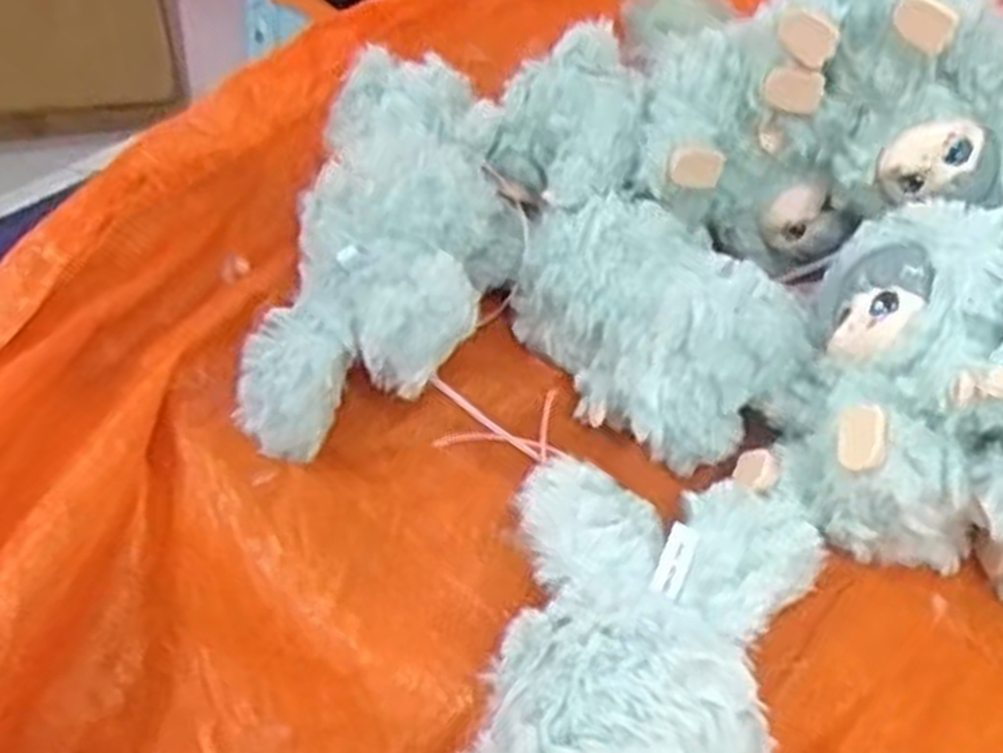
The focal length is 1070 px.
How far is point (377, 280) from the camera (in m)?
0.467
